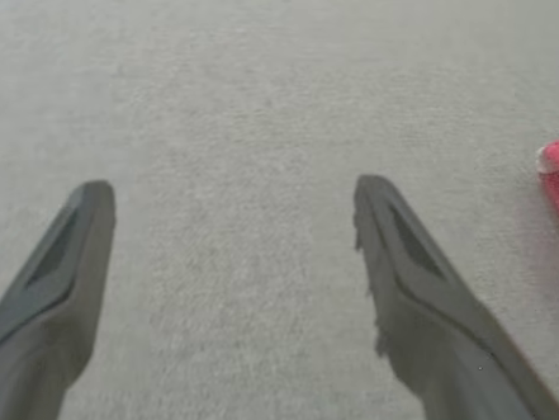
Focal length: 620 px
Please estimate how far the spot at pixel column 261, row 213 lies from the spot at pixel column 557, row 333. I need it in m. 0.117 meters
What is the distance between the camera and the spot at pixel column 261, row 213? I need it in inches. 9.4 inches
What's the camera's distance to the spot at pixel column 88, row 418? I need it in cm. 17.9 centimeters
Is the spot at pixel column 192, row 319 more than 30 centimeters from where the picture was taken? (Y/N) N
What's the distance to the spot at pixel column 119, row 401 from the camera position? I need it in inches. 7.3 inches
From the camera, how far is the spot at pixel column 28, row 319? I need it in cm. 7.7 centimeters
